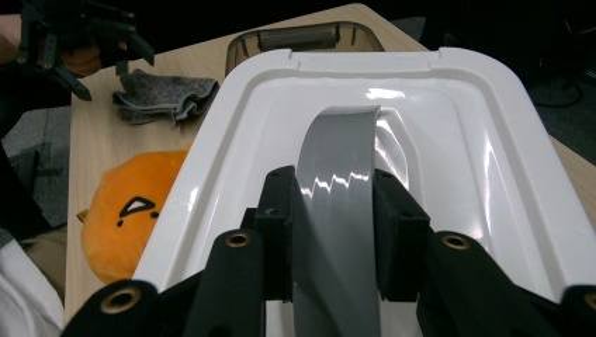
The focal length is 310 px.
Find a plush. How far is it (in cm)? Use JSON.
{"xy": [135, 183], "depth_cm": 25.7}
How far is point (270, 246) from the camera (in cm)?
6.8
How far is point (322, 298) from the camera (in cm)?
7.3
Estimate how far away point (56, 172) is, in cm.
131.1
